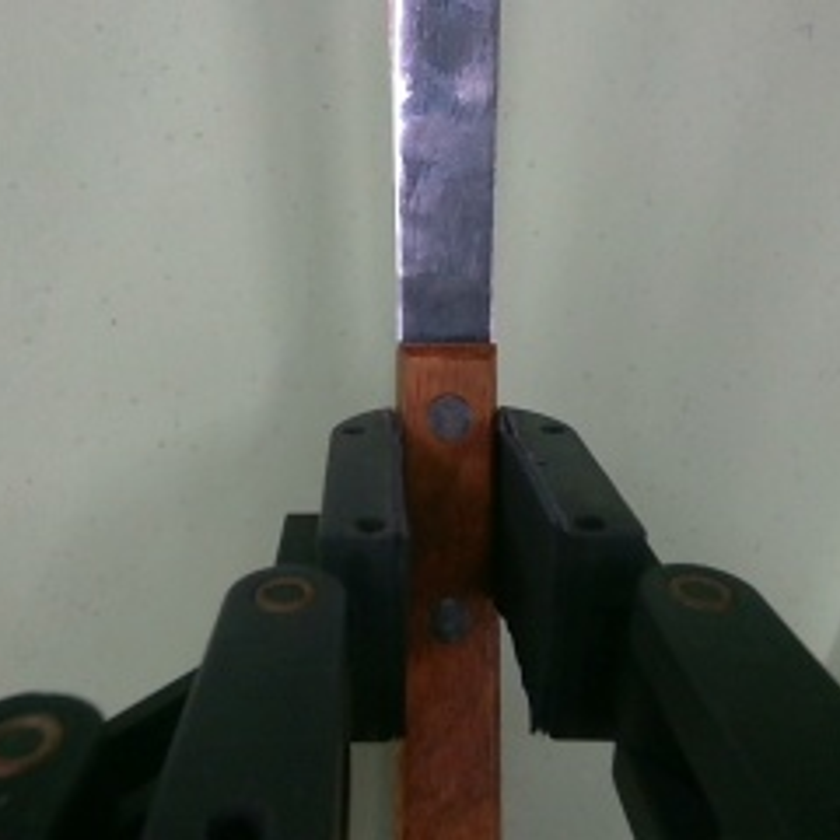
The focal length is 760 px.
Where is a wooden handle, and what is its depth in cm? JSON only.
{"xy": [442, 376], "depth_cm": 9.1}
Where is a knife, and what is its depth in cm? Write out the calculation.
Pixel: (442, 673)
Endpoints: (400, 419), (491, 419)
Apparent size = 491 - 400 = 91 px
Actual size ≈ 1.1 cm
Depth = focal length × actual size / apparent size = 760 × 1.1 / 91 = 9.2 cm
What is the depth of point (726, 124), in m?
0.149
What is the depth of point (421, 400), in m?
0.091
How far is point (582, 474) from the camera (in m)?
0.083
